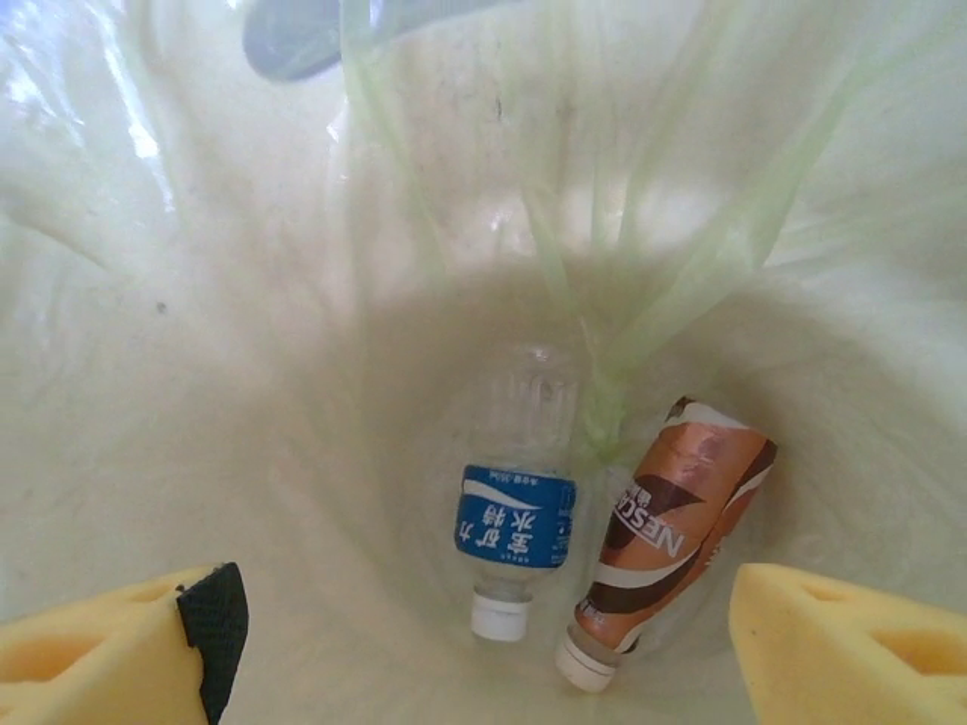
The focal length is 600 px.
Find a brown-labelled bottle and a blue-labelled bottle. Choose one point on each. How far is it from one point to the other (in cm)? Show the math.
Brown-labelled bottle: pixel (665, 529), depth ≈ 29.8 cm
Blue-labelled bottle: pixel (517, 521), depth ≈ 30.4 cm
Gap in the image plane ≈ 7.4 cm
Depth gap = 30.4 - 29.8 = 0.6 cm
Distance = √(gap in the image plane² + depth gap²) = √(7.4² + 0.6²) = 7.4 cm
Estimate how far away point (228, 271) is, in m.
0.190
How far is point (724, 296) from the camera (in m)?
0.249
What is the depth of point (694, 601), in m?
0.332
